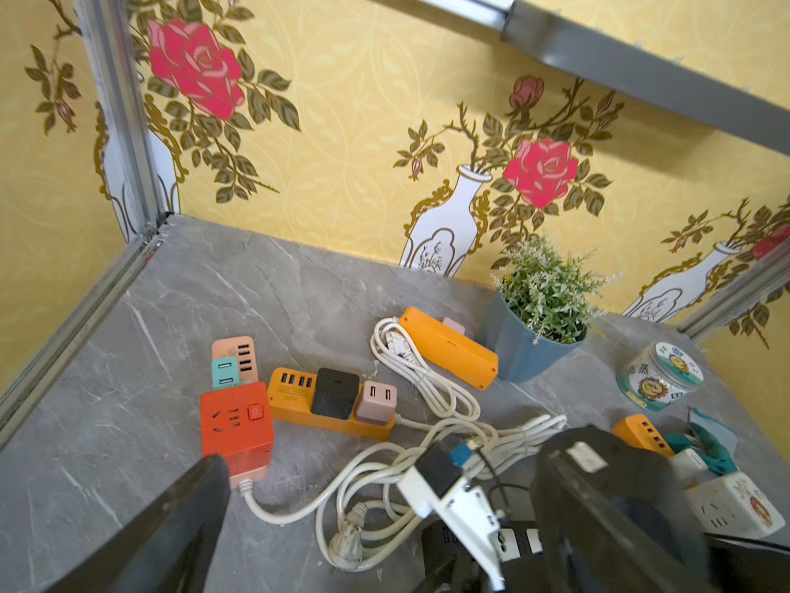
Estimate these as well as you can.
> Looking at the fingertips, which is closer: the orange strip or the red cube socket?
red cube socket
